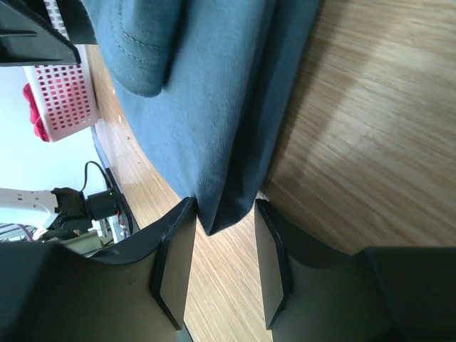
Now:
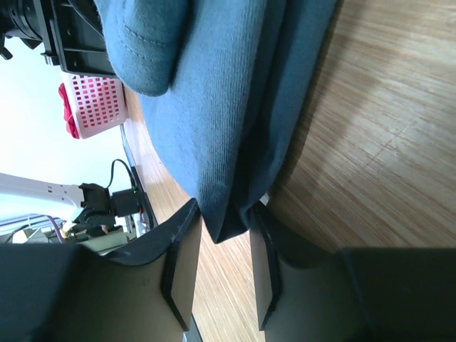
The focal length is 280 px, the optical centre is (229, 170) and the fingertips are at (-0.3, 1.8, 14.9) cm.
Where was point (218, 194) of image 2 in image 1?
[213, 188]
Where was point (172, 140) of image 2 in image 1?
[168, 139]
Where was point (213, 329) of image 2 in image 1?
[202, 322]
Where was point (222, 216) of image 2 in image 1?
[215, 210]
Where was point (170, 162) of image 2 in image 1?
[163, 159]
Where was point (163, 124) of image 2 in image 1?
[155, 123]
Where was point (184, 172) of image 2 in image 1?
[181, 168]
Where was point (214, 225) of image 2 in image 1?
[208, 219]
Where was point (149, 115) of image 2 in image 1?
[132, 115]
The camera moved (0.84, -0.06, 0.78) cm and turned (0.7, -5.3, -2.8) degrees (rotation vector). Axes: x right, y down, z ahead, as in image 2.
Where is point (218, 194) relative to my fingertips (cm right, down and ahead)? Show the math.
Same point in image 1: (213, 188)
Lens distortion: small
Corrected for the turn = (213, 188) rotated by (-0.7, 5.3, 2.8) degrees = (238, 191)
Shift in x = 238 − 218 = 20 px
Pixels from centre = 238 − 229 = 9 px
Depth = (focal length × move right − pixels from centre × move ahead) ÷ shift = (280 × 0.84 − 9 × 0.78) ÷ 20 = (235.2 − 7.02) ÷ 20 = 228.18 ÷ 20 = 11.4 cm
Right of the camera = (x − centre x) × depth ÷ focal length = (218 − 229) × 11.4 ÷ 280 = -0.4 cm
Down from the camera = (y − centre y) × depth ÷ focal length = (194 − 170) × 11.4 ÷ 280 = 1.0 cm
From the fingertips = (right, down, depth) − fingertips = (-0.4, 1.0, 11.4) − (-0.3, 1.8, 14.9) = (-0.1, -0.8, -3.5) cm
Would closing now pinch that exact spot? no
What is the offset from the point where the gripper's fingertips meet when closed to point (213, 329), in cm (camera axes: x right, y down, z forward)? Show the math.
Same point in image 1: (202, 322)
Lens distortion: small
Corrected for the turn = (202, 322) rotated by (-0.7, 5.3, 2.8) degrees = (220, 325)
Shift in x = 220 − 213 = 7 px, too small to triangulate
Depth by eye ≈ 32.0 cm
Right of the camera = (x − centre x) × depth ÷ focal length = (213 − 229) × 32.0 ÷ 280 = -1.8 cm
Down from the camera = (y − centre y) × depth ÷ focal length = (329 − 170) × 32.0 ÷ 280 = 18.2 cm
From the fingertips = (right, down, depth) − fingertips = (-1.8, 18.2, 32.0) − (-0.3, 1.8, 14.9) = (-1.5, 16.4, 17.1) cm
Would closing now pinch that exact spot? no
